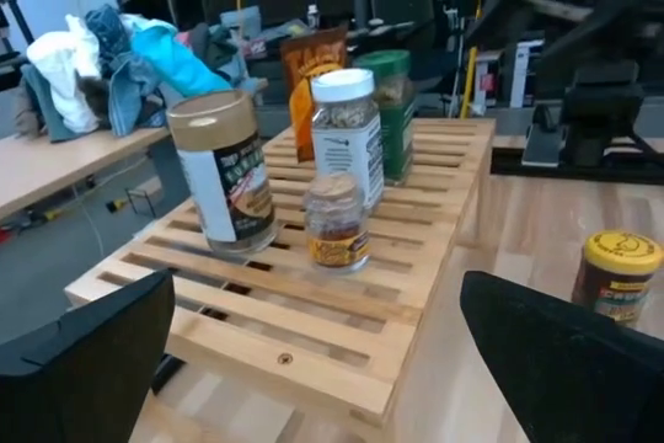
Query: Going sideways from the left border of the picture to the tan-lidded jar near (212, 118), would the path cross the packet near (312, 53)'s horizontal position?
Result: no
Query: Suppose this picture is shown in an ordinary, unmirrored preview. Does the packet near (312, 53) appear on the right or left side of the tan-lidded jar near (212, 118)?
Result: right
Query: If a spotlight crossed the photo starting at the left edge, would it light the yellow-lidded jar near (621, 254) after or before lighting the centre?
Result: after
